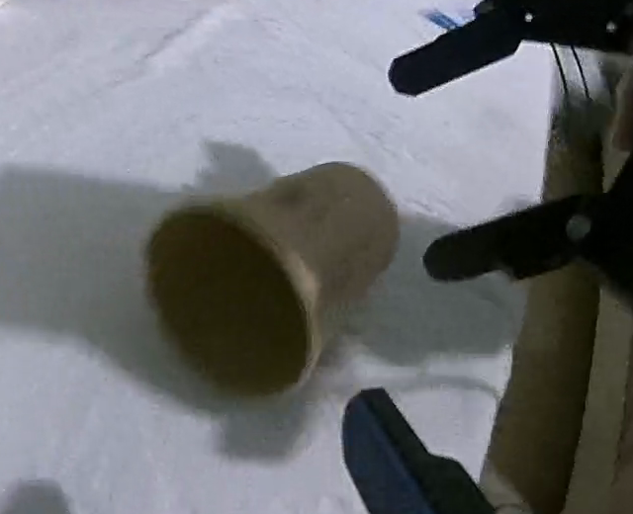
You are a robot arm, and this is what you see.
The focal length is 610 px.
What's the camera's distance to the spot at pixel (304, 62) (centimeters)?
Approximately 41.4 centimeters.
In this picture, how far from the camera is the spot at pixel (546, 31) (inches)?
Approximately 8.4 inches.
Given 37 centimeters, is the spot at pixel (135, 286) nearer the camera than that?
Yes.
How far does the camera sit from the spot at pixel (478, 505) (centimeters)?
Approximately 8.7 centimeters.
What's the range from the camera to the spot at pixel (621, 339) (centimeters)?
Approximately 121.0 centimeters.
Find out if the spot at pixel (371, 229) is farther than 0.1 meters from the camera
Yes.
